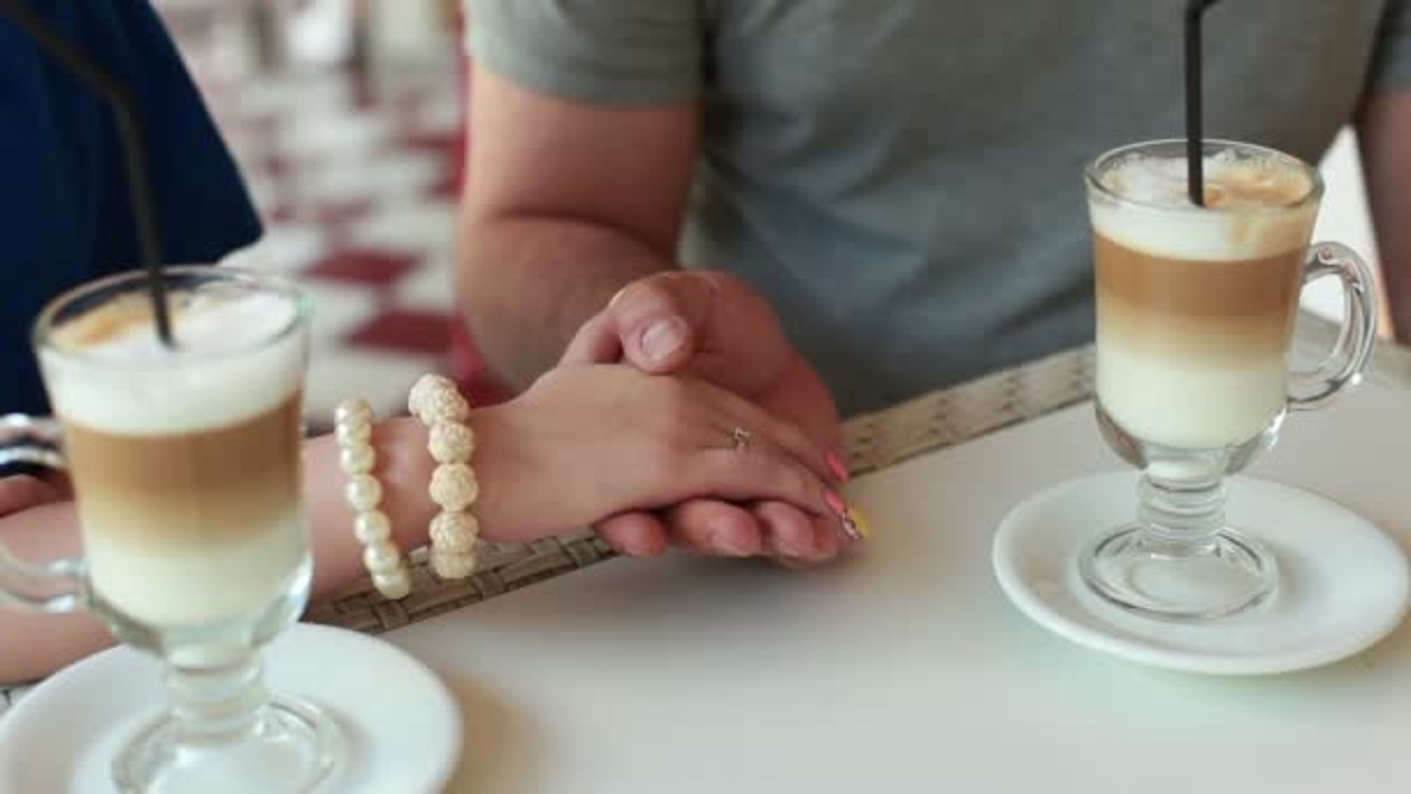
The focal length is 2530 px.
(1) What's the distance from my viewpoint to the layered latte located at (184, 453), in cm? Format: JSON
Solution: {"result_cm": 66.4}
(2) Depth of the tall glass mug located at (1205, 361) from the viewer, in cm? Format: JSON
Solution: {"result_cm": 77.6}
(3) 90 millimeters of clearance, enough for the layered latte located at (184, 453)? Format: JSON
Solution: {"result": true}
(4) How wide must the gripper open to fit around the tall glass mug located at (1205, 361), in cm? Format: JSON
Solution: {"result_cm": 8.1}
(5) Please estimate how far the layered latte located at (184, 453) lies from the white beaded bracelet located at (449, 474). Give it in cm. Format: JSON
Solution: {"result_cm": 12.3}
